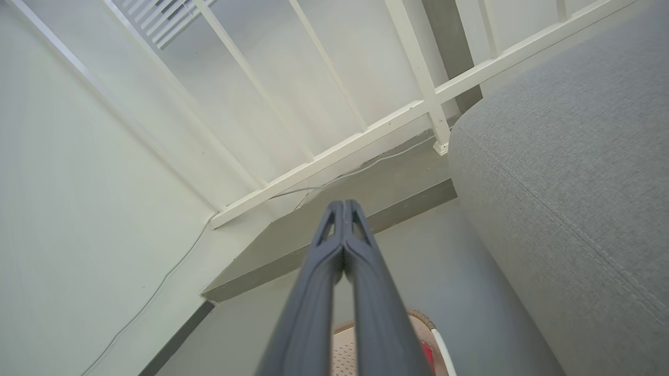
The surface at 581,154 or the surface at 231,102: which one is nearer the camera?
The surface at 581,154.
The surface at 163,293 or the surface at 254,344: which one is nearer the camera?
The surface at 254,344.
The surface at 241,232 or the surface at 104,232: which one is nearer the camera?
The surface at 104,232.
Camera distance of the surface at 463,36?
0.778 m.
